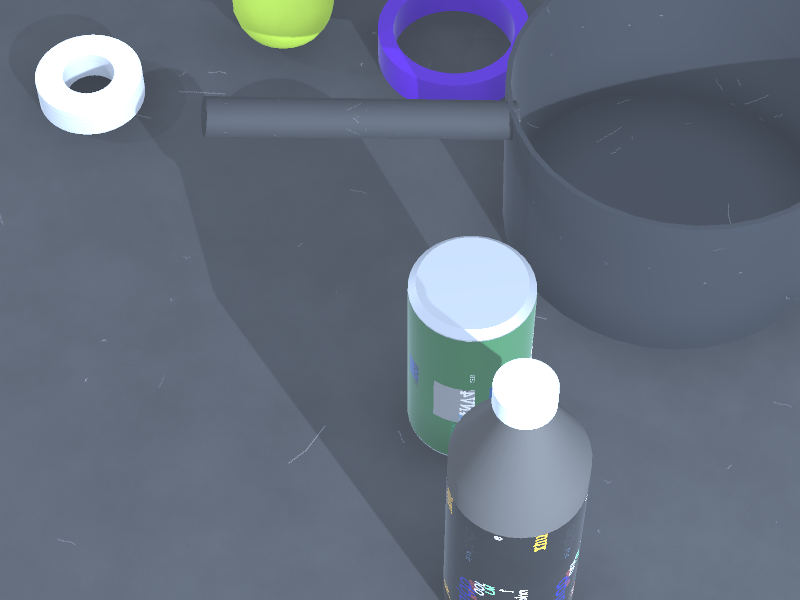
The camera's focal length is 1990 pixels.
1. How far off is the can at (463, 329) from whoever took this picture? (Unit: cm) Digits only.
99.1
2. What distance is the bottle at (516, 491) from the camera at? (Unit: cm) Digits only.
90.7
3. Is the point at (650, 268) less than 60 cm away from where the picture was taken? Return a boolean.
False
